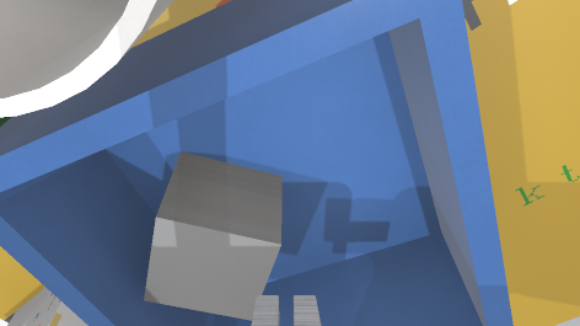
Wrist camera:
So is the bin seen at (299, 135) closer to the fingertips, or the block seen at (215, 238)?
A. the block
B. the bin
A
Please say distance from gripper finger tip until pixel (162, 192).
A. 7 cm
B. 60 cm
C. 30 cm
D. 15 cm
A
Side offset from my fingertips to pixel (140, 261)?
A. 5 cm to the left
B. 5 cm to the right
A
